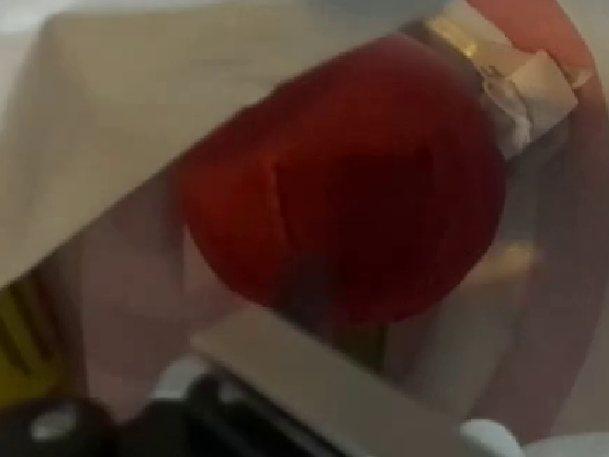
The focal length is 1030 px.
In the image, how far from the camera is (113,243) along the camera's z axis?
12.51 inches

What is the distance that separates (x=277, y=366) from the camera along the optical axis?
4.24 inches

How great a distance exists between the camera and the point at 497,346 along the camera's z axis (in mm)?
311

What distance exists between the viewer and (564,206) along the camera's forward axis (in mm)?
289

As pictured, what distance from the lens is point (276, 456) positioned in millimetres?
100

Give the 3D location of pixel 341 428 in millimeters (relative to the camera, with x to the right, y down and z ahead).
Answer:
(4, 18, 97)

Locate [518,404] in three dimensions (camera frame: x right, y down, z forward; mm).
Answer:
(65, 54, 314)

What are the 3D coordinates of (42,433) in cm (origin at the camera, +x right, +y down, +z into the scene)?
(-2.5, 2.0, 10.5)

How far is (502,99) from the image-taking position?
269mm

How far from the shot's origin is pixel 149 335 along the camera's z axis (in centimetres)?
32.7

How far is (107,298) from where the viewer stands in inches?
12.83

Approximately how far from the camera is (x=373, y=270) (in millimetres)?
251
